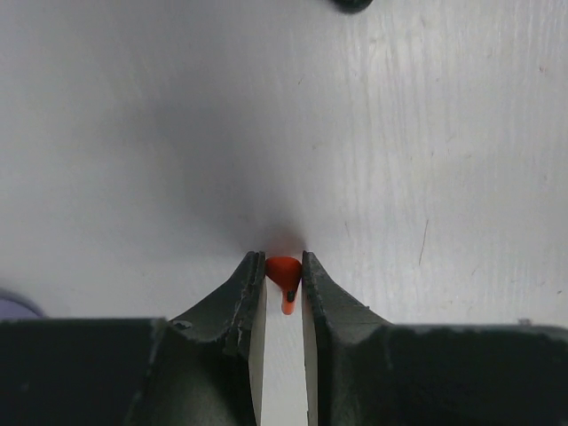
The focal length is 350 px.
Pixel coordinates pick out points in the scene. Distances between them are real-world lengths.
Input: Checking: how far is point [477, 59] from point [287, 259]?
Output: 4.0 inches
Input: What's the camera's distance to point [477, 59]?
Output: 4.6 inches
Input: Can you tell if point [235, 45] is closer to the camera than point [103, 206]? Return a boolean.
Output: true
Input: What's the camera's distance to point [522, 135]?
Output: 5.1 inches
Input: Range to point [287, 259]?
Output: 5.9 inches
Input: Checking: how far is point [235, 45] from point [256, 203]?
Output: 2.3 inches
